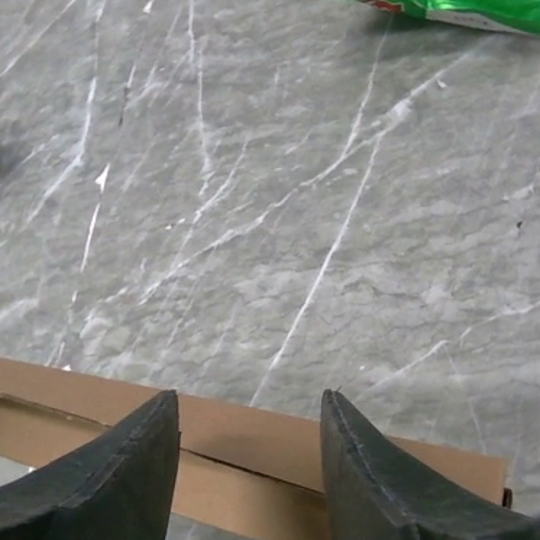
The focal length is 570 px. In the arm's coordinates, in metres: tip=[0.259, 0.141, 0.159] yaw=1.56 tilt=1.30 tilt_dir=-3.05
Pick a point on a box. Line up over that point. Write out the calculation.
Box: at (249, 472)
Spot straight below the gripper: (280, 428)
Offset right in the image ≈ -0.008 m
Offset up in the image ≈ -0.013 m
Image right, in the arm's axes = (cos(yaw), sin(yaw)) = (cos(1.56), sin(1.56)) = (0.011, 1.000)
Image up, in the arm's axes = (-sin(yaw), cos(yaw)) = (-1.000, 0.011)
Move = offset right × image right + offset up × image up = -0.008 × (0.011, 1.000) + (-0.013) × (-1.000, 0.011) = (0.013, -0.008) m
New position = tip + move = (0.259, 0.141) + (0.013, -0.008) = (0.272, 0.133) m
Distance to move = √(0.013² + (-0.008)²) = 0.015 m
Already lined up (within 0.02 m)? 0.015 < 0.02, so yes
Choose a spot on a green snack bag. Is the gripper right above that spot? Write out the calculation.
Green snack bag: at (500, 12)
Spot straight below the gripper: (280, 428)
Offset right in the image ≈ 0.100 m
Offset up in the image ≈ 0.272 m
Image right, in the arm's axes = (cos(yaw), sin(yaw)) = (cos(1.56), sin(1.56)) = (0.011, 1.000)
Image up, in the arm's axes = (-sin(yaw), cos(yaw)) = (-1.000, 0.011)
Move = offset right × image right + offset up × image up = 0.100 × (0.011, 1.000) + 0.272 × (-1.000, 0.011) = (-0.271, 0.103) m
New position = tip + move = (0.259, 0.141) + (-0.271, 0.103) = (-0.012, 0.244) m
Distance to move = √((-0.271)² + 0.103²) = 0.290 m
Lined up (within 0.02 m)? 0.290 ≥ 0.02, so no
